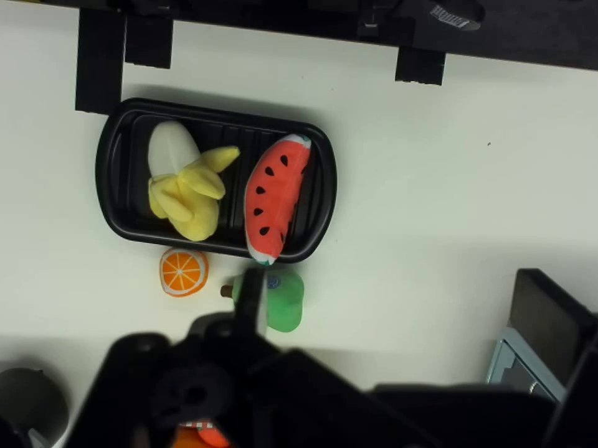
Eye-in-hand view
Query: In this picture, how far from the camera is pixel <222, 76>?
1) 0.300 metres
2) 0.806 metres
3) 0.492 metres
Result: 3)
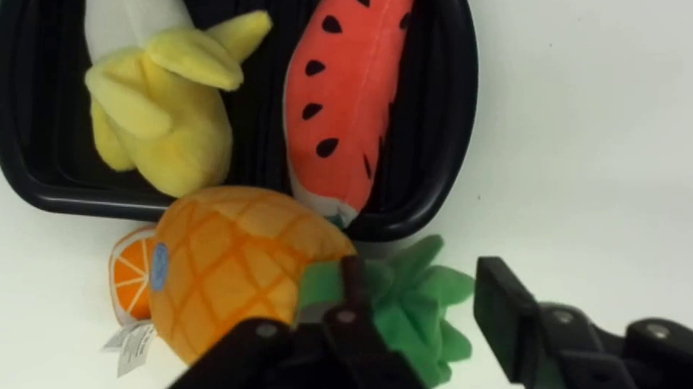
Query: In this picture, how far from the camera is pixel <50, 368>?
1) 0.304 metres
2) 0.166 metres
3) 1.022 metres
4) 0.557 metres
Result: 1)
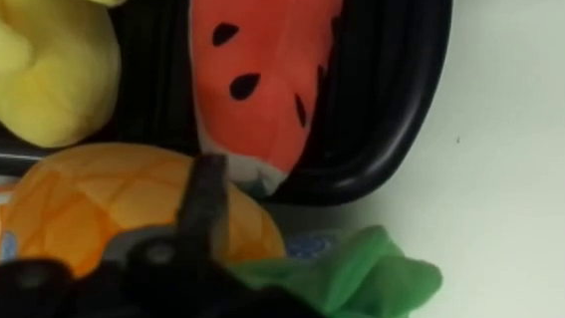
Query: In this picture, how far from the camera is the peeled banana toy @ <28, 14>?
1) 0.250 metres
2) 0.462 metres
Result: 1)
